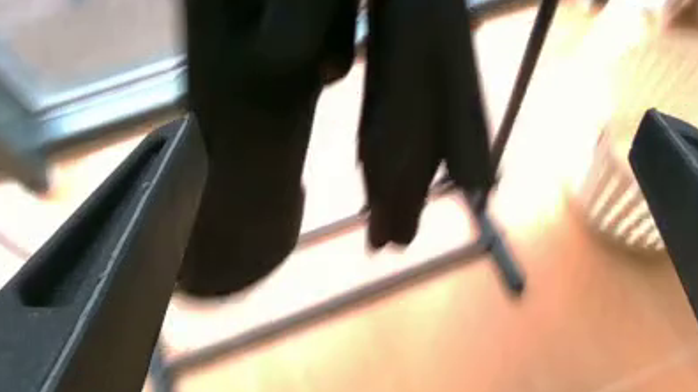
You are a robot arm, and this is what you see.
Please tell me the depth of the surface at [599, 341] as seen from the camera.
113.1 centimeters
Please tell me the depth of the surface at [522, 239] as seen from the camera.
123.2 centimeters
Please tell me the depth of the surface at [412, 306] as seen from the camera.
119.6 centimeters
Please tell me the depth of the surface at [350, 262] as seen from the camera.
124.6 centimeters
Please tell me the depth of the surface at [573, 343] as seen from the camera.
113.4 centimeters
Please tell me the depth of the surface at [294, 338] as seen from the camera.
119.0 centimeters
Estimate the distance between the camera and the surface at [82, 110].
143.6 centimeters
